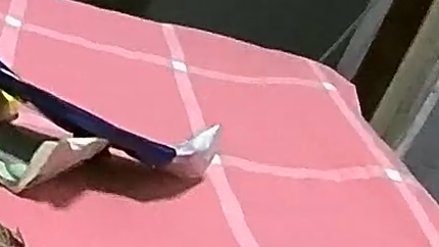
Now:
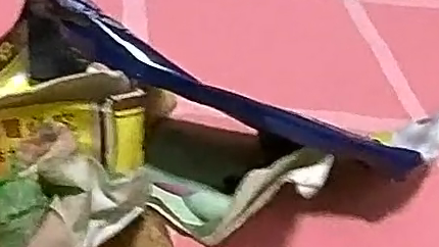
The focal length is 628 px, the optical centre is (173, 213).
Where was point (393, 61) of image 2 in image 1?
[199, 114]
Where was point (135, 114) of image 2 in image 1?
out of view
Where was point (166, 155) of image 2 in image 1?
[1, 139]
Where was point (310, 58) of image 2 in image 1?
[131, 104]
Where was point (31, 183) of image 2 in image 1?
out of view
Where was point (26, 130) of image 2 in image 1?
out of view
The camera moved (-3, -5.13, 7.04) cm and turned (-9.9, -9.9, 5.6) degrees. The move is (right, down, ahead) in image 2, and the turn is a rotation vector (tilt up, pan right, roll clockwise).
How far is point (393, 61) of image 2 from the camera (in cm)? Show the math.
Same point in image 1: (199, 114)
Lens distortion: too large to triangulate
Depth ≈ 25.1 cm
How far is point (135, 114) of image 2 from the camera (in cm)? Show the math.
Same point in image 1: out of view, so can't triangulate
Depth ≈ 14.3 cm
